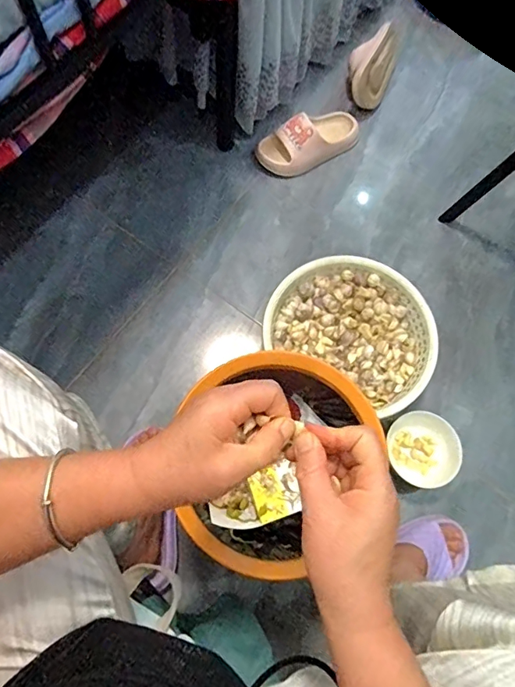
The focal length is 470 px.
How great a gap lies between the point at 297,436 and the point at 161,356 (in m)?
0.60

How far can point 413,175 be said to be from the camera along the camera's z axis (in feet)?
3.35

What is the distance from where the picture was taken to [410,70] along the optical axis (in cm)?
112.6

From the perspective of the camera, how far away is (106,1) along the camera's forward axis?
563 millimetres

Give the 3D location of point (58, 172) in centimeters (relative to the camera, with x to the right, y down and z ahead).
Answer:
(-40.8, -35.2, 95.9)

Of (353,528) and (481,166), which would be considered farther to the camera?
(481,166)

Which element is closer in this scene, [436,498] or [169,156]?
[436,498]

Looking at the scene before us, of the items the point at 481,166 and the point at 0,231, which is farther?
the point at 481,166

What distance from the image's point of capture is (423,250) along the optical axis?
96.6 cm

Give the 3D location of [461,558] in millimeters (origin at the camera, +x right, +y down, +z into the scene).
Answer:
(327, 345, 748)

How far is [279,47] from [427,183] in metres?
0.41

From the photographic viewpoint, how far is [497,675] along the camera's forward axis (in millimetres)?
338

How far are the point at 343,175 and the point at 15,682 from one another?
0.98 metres

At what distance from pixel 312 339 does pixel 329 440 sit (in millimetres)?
500

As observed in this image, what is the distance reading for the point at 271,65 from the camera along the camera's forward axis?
86.4 cm

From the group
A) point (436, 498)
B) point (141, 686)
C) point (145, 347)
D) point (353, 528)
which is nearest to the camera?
point (353, 528)

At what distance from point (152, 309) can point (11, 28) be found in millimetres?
507

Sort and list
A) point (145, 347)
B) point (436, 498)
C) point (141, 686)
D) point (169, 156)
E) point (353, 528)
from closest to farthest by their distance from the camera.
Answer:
point (353, 528) → point (141, 686) → point (436, 498) → point (145, 347) → point (169, 156)

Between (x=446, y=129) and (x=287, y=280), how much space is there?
1.951ft

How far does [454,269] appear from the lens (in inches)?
37.46

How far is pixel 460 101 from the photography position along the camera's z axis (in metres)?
1.11

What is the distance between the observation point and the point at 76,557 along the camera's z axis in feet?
1.32

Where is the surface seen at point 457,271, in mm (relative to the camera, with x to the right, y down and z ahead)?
(407, -147, 950)
